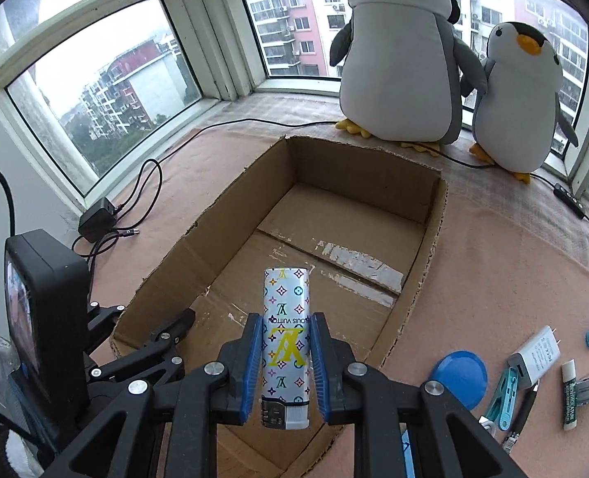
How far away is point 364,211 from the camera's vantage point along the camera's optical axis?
0.812 ft

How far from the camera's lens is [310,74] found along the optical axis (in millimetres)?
467

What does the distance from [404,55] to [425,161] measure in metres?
0.14

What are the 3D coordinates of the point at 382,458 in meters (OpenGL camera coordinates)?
(0.021, -0.049, -0.038)

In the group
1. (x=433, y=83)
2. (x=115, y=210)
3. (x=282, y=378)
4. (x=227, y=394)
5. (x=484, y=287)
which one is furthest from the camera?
(x=115, y=210)

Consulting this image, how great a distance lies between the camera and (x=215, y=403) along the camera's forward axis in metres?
0.06

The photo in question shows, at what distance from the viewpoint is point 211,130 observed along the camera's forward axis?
445 millimetres

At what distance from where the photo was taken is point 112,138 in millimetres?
387

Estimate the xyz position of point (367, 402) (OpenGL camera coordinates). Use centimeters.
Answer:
(2.1, -4.6, -5.8)

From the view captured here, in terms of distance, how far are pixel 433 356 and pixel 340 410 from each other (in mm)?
145

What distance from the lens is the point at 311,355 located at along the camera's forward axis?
9.8 cm

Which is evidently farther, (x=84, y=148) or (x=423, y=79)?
(x=84, y=148)

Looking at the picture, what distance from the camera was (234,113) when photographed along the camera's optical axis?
0.48 m

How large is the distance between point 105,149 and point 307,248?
18.13 inches

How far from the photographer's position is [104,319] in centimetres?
15.3

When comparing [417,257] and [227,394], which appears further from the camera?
[417,257]

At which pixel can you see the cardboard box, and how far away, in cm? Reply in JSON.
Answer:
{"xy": [218, 241], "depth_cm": 22.7}

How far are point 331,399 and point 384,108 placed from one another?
32.2cm
